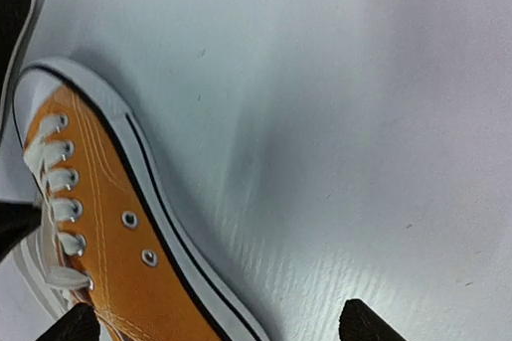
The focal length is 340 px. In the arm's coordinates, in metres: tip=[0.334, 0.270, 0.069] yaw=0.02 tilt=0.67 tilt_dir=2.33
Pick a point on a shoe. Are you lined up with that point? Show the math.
Shoe: at (117, 249)
Going straight down, the gripper lands at: (294, 255)
Gap right in the picture: about -0.068 m
Gap up in the picture: about 0.006 m
Picture right, in the arm's axes = (cos(yaw), sin(yaw)) = (cos(0.02), sin(0.02)) = (1.000, 0.020)
Picture up, in the arm's axes = (-sin(yaw), cos(yaw)) = (-0.020, 1.000)
Move = gap right * picture right + gap up * picture up = -0.068 * (1.000, 0.020) + 0.006 * (-0.020, 1.000) = (-0.068, 0.005) m
Target = tip + move = (0.334, 0.270) + (-0.068, 0.005) = (0.266, 0.275) m
Length of the move = sqrt((-0.068)^2 + 0.005^2) = 0.068 m
Lined up (within 0.02 m)? 0.068 >= 0.02, so no
